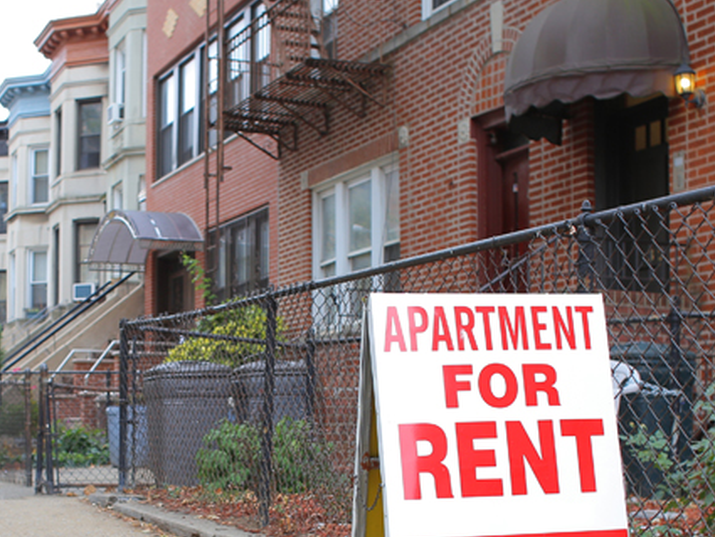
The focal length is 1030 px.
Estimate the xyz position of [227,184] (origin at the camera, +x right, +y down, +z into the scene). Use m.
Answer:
(-2.18, -1.41, 17.47)

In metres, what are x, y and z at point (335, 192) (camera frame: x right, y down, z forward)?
(-0.30, -1.03, 14.14)

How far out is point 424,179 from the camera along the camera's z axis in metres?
12.1

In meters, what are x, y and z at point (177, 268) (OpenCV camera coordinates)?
(-3.64, 0.00, 21.00)

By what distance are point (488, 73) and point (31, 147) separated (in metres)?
26.9

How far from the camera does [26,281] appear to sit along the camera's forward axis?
34.1 metres

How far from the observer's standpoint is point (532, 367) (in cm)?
346

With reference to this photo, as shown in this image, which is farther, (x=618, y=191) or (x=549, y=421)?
(x=618, y=191)

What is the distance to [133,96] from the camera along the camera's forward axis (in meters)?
24.9

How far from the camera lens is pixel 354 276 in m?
5.22

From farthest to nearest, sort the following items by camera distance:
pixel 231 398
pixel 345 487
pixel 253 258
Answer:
pixel 253 258 > pixel 231 398 > pixel 345 487

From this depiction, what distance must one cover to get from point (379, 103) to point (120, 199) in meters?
14.7

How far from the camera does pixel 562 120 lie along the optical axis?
10.1 metres

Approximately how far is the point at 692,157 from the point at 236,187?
32.1ft

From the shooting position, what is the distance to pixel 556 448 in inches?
132

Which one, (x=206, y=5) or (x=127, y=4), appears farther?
(x=127, y=4)

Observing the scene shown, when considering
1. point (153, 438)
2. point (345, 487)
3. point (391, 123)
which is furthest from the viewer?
point (391, 123)

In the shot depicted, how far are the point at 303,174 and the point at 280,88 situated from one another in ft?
5.37

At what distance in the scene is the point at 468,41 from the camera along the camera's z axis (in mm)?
11391

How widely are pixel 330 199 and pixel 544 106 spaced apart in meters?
5.73

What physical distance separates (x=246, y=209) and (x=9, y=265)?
22.0 m

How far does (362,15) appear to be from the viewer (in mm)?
13357

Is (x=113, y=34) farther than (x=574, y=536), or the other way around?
(x=113, y=34)
